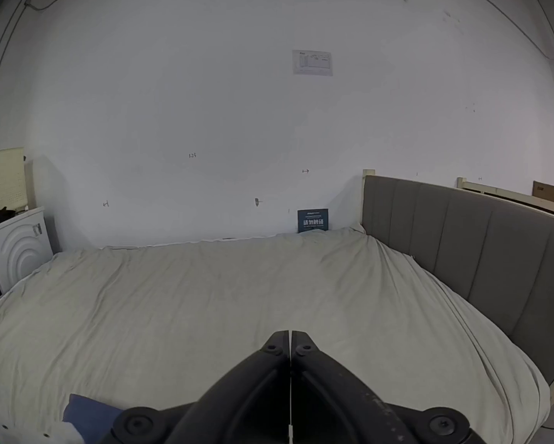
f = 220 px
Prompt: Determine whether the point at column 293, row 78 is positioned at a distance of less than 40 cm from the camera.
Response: no

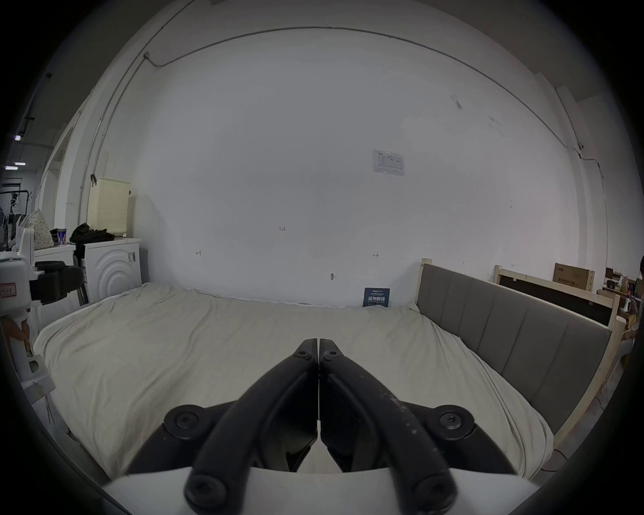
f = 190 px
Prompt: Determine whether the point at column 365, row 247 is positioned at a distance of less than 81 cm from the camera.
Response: no

